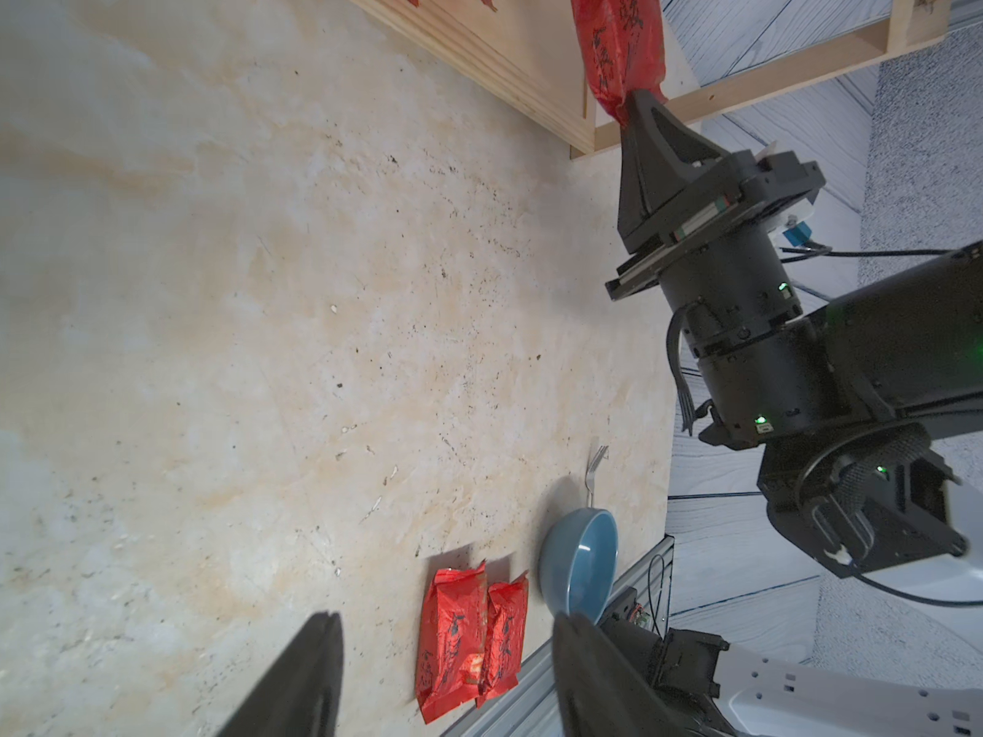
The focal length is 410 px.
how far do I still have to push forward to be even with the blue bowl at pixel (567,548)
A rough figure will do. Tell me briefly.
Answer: 22 centimeters in the pointing direction.
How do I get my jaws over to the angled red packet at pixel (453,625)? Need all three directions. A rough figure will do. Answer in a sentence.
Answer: 1 centimeter to the right, 18 centimeters down and 13 centimeters forward to get there.
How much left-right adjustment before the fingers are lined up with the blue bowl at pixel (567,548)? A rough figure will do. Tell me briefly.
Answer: 12 centimeters to the right or so.
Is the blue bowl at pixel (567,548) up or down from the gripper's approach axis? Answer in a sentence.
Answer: In the gripper frame, the vertical direction toward the blue bowl at pixel (567,548) is down.
